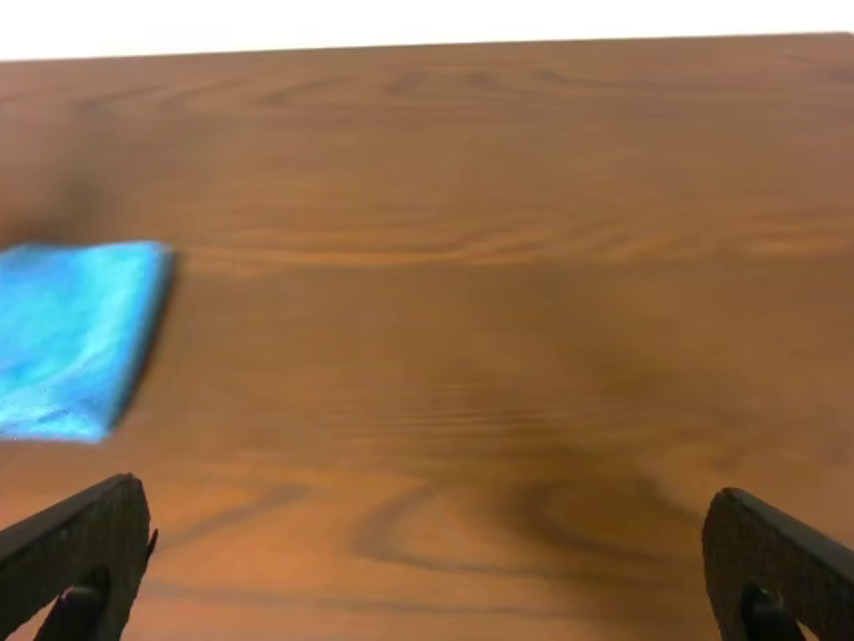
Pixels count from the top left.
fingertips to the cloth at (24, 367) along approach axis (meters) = 0.266
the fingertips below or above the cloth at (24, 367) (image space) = below
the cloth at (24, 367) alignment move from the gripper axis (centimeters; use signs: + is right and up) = [-27.3, -12.1]
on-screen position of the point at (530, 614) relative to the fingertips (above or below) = below
